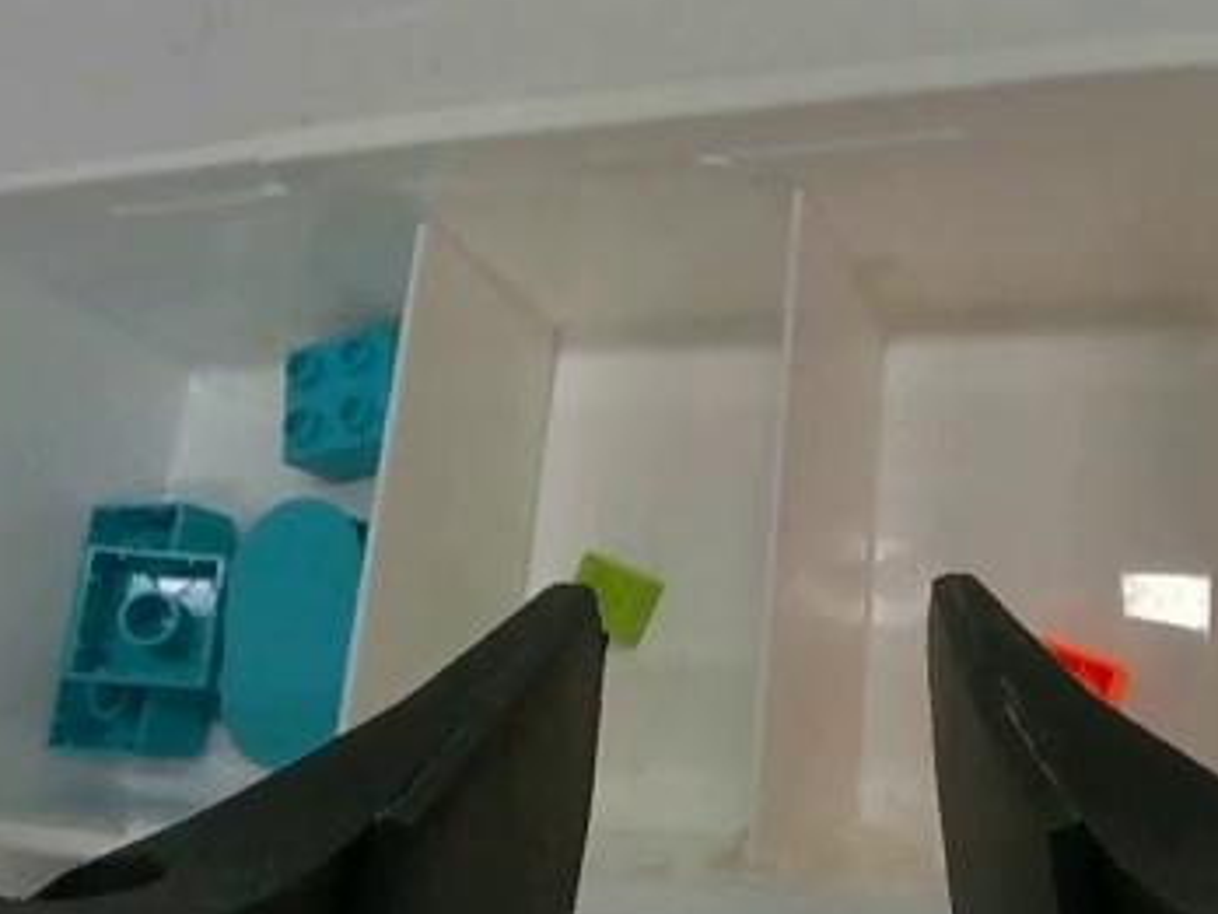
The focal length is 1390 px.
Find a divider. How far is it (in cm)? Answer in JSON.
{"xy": [831, 334], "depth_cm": 27.9}
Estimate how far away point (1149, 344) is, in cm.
30.1
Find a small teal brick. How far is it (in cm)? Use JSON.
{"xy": [341, 376], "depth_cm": 34.7}
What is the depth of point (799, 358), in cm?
25.9
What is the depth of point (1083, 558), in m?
0.292
